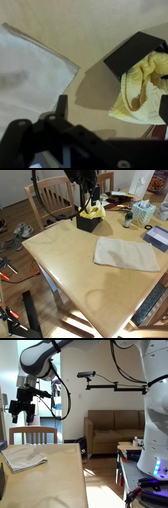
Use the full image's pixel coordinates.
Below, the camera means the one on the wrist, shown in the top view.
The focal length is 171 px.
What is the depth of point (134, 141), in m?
0.095
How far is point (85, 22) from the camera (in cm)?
40.7
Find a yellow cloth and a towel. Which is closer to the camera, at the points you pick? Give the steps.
Yellow cloth: pixel (156, 100), depth ~ 36.5 cm
Towel: pixel (9, 91), depth ~ 44.2 cm
Depths: 36.5 < 44.2
Answer: yellow cloth
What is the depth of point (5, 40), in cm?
38.4
